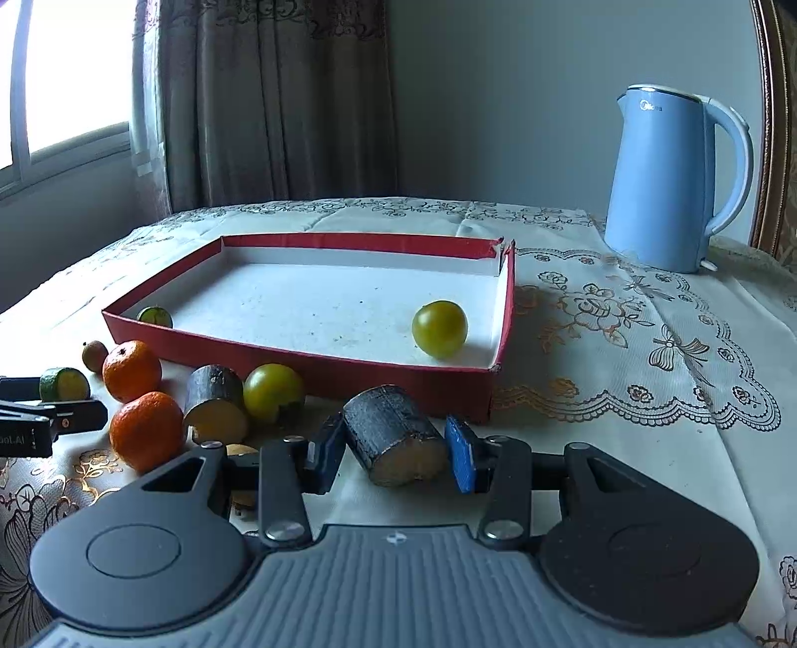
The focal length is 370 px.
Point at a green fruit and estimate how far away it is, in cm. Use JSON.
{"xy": [441, 322], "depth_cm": 21.8}
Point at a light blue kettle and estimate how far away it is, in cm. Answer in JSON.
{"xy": [662, 221], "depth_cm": 34.9}
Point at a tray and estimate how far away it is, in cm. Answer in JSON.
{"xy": [328, 307], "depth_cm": 30.1}
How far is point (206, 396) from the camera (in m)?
0.164
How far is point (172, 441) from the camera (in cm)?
15.4
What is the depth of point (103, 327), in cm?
29.6
